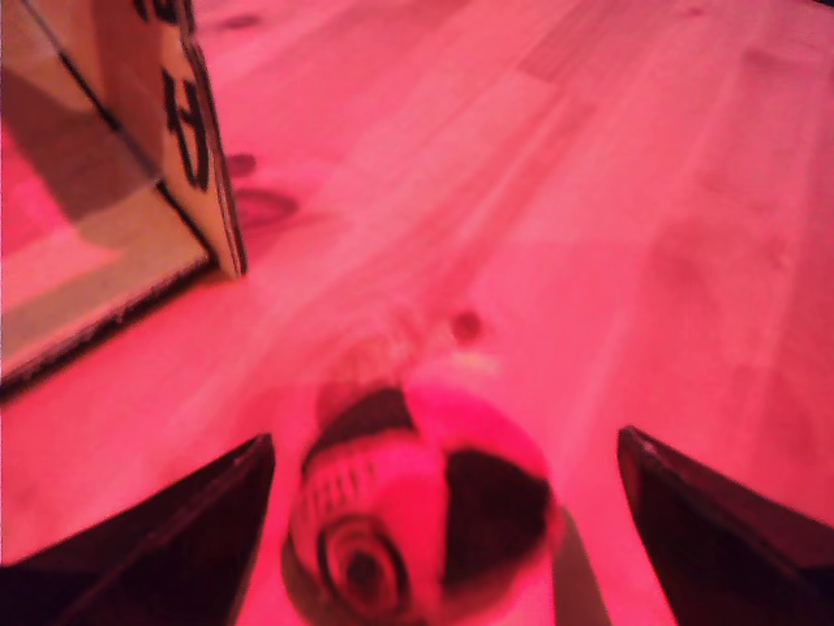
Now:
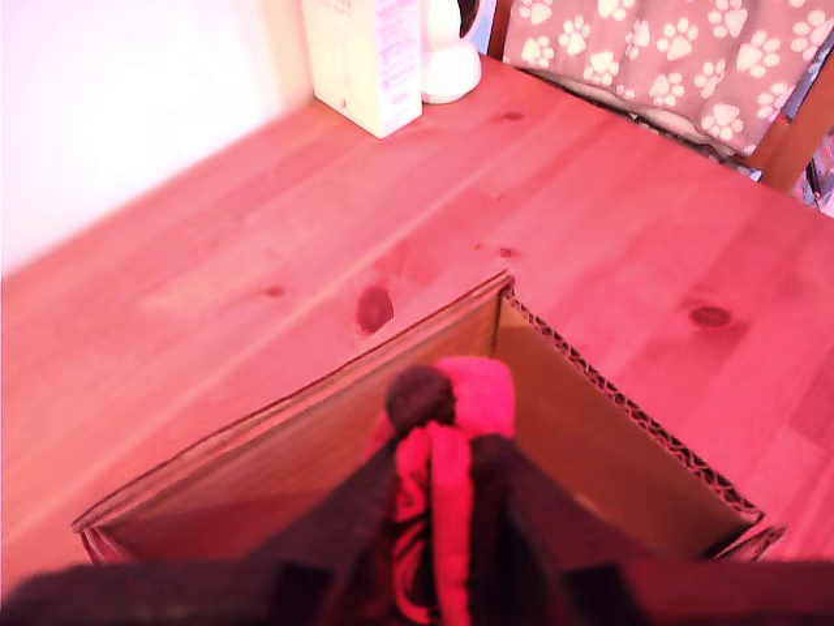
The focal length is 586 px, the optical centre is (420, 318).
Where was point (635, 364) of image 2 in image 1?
[332, 22]
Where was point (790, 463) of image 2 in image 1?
[517, 97]
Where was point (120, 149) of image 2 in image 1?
out of view
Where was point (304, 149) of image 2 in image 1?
out of view
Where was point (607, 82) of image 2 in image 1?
out of view
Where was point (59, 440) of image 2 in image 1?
out of view
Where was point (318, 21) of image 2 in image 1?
out of view
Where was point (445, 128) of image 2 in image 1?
out of view
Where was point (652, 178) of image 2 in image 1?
out of view
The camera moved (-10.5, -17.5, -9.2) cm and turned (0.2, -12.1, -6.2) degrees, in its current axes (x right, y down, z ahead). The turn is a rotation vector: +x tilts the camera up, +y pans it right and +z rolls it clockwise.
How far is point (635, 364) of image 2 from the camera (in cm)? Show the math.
Match in image 1: (332, 22)
Lens distortion: small
Without the rotation = (332, 22) rotated by (-0.2, 12.1, 6.2) degrees = (488, 25)
Shift in y = 25 - 364 = -339 px
Pixels from centre = 25 - 318 = -293 px
Depth = (focal length * move down - pixels from centre * move ahead) / shift = (586 * (-17.5) - (-293) * (-9.2)) / (-339) = (-10255 - 2695.6) / (-339) = -12950.6 / (-339) = 38.2 cm
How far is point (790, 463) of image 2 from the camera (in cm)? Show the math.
Match in image 1: (517, 97)
Lens distortion: small
Without the rotation = (517, 97) rotated by (-0.2, 12.1, 6.2) degrees = (676, 105)
Shift in y = 105 - 463 = -358 px
Pixels from centre = 105 - 318 = -213 px
Depth = (focal length * move down - pixels from centre * move ahead) / shift = (586 * (-17.5) - (-213) * (-9.2)) / (-358) = (-10255 - 1959.6) / (-358) = -12214.6 / (-358) = 34.1 cm
